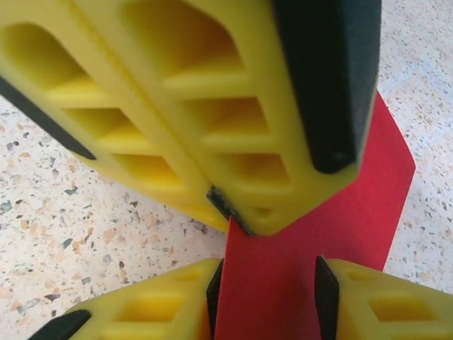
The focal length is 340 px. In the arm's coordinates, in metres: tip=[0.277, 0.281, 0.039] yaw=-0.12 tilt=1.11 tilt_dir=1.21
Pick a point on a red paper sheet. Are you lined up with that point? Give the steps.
Red paper sheet: at (267, 316)
Going straight down, the gripper lands at: (272, 275)
Error right in the picture ≈ -0.001 m
Error up in the picture ≈ -0.009 m
Picture right, in the arm's axes = (cos(yaw), sin(yaw)) = (cos(-0.12), sin(-0.12)) = (0.993, -0.120)
Picture up, in the arm's axes = (-sin(yaw), cos(yaw)) = (0.120, 0.993)
Move = error right × picture right + error up × picture up = -0.001 × (0.993, -0.120) + (-0.009) × (0.120, 0.993) = (-0.002, -0.009) m
Goal = tip + move = (0.277, 0.281) + (-0.002, -0.009) = (0.275, 0.272) m
Distance to move = √((-0.002)² + (-0.009)²) = 0.009 m
Lined up (within 0.02 m)? 0.009 < 0.02, so yes
